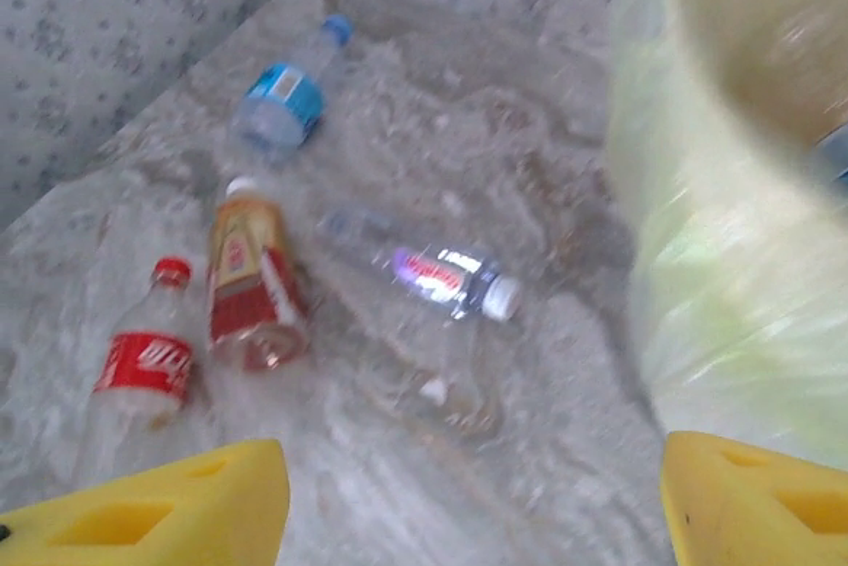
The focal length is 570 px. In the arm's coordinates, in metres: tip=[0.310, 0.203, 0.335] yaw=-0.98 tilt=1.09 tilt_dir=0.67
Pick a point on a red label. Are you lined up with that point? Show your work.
Red label: at (143, 360)
Spot straight below the gripper: below the picture
Gap right in the picture ≈ -0.286 m
Gap up in the picture ≈ 0.163 m
Picture right, in the arm's axes = (cos(yaw), sin(yaw)) = (cos(-0.98), sin(-0.98)) = (0.557, -0.830)
Picture up, in the arm's axes = (-sin(yaw), cos(yaw)) = (0.830, 0.557)
Move = gap right × picture right + gap up × picture up = -0.286 × (0.557, -0.830) + 0.163 × (0.830, 0.557) = (-0.024, 0.328) m
New position = tip + move = (0.310, 0.203) + (-0.024, 0.328) = (0.286, 0.531) m
Distance to move = √((-0.024)² + 0.328²) = 0.329 m
Lined up (within 0.02 m)? 0.329 ≥ 0.02, so no
